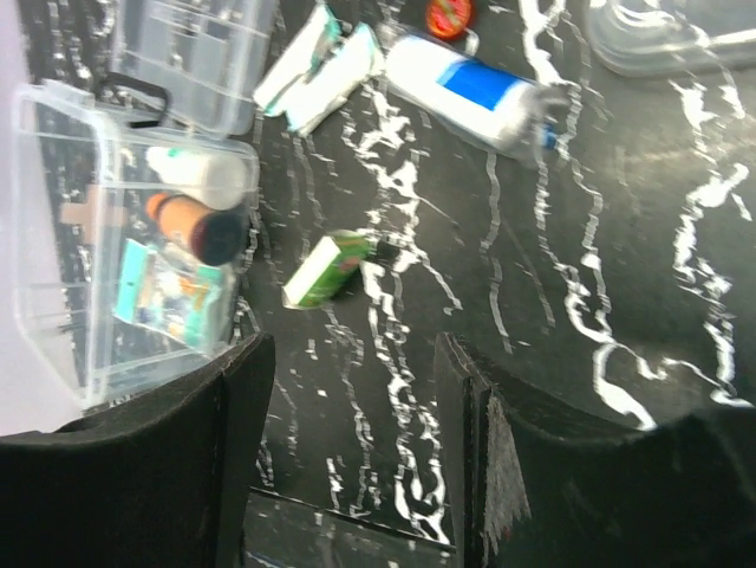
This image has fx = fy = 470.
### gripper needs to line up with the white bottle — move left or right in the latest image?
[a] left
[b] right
[a] left

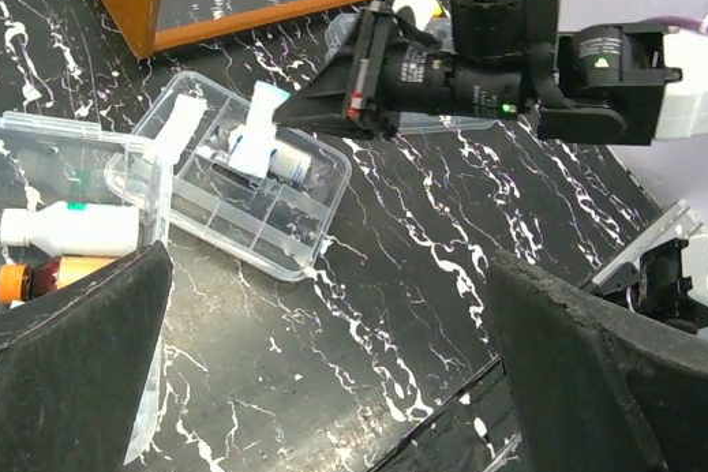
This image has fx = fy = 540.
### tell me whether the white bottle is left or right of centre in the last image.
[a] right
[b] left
[b] left

